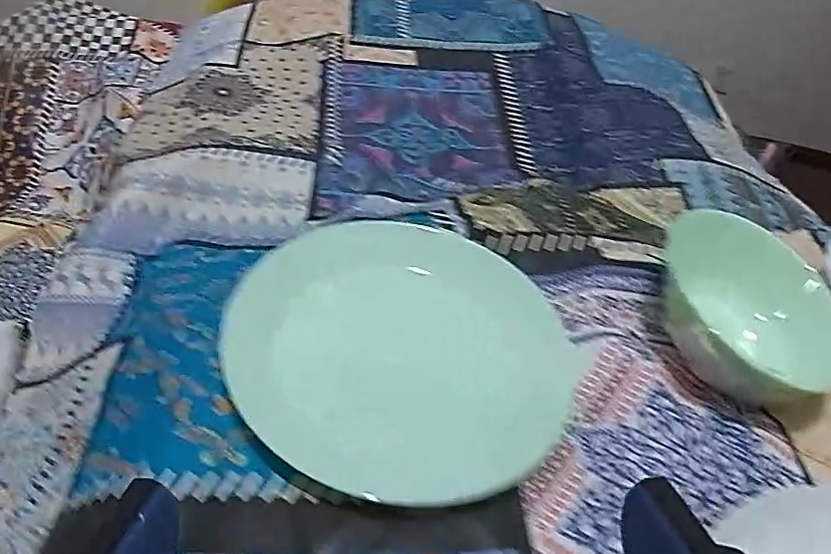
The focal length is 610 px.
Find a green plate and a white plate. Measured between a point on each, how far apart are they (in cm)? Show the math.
Green plate: pixel (398, 362), depth ≈ 32.8 cm
White plate: pixel (818, 541), depth ≈ 24.2 cm
Gap in the image plane ≈ 23.0 cm
Depth gap = 32.8 - 24.2 = 8.6 cm
Distance = √(gap in the image plane² + depth gap²) = √(23.0² + 8.6²) = 24.6 cm
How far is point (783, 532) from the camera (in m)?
0.242
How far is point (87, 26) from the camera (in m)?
0.722
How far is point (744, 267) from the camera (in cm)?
37.5
